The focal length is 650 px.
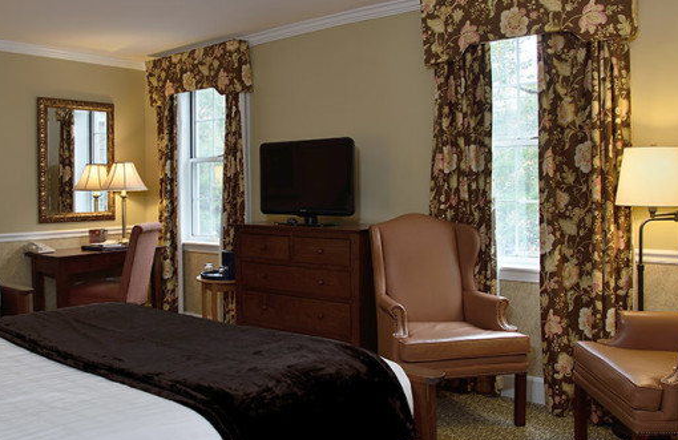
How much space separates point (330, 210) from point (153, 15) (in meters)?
1.88

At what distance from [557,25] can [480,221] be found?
118 cm

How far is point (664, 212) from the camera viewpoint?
354 cm

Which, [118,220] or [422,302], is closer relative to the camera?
[422,302]

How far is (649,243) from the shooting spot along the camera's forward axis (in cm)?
357

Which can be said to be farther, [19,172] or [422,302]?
[19,172]

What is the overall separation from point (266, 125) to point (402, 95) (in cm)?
132

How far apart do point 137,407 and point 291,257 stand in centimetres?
288

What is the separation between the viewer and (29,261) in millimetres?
5432

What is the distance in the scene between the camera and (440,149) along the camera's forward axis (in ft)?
13.6

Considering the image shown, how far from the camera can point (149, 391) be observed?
1.73 m

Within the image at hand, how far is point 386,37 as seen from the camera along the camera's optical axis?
4.53m

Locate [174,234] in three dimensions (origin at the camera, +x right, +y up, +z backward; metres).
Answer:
(-1.50, -0.13, -5.90)

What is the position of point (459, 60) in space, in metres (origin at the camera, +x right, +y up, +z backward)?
(0.74, 0.98, -4.09)

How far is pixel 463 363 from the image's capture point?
339cm

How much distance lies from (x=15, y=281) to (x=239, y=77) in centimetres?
253

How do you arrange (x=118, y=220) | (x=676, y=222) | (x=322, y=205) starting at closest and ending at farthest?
(x=676, y=222) → (x=322, y=205) → (x=118, y=220)

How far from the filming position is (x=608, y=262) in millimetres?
3572

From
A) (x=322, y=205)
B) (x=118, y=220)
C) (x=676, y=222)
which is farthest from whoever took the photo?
(x=118, y=220)

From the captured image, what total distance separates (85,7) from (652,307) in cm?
397

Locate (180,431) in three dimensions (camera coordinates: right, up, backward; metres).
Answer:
(-0.37, -0.49, -1.50)

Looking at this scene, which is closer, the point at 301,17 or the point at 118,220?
the point at 301,17

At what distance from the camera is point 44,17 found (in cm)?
460
